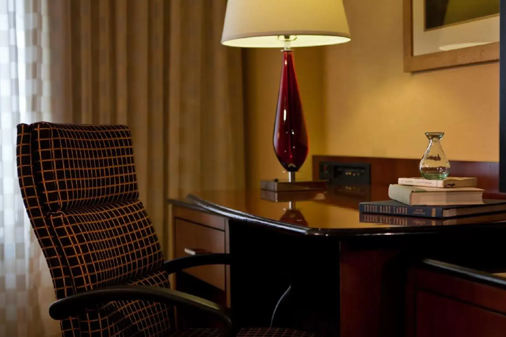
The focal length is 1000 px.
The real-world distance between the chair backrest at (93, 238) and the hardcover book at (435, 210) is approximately 76 cm.
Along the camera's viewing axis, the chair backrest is 221 cm out.
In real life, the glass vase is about 10 cm long.
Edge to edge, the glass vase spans 6 cm.
